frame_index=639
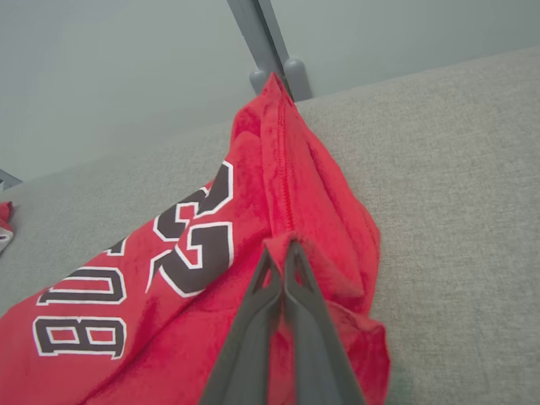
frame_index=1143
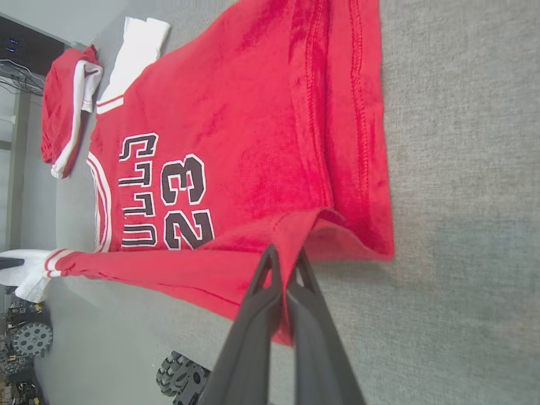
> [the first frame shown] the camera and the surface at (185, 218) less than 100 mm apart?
no
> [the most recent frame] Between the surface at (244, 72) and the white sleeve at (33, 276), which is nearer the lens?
surface at (244, 72)
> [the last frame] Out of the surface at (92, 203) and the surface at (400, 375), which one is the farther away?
surface at (92, 203)
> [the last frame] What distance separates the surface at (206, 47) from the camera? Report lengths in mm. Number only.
232
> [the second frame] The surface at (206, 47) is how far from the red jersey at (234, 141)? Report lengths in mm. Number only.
82
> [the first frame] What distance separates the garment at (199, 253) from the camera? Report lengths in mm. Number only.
161
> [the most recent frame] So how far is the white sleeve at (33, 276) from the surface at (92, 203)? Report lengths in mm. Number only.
127
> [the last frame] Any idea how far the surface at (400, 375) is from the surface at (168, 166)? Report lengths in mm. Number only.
244
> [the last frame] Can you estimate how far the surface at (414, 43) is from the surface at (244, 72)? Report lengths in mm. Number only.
118
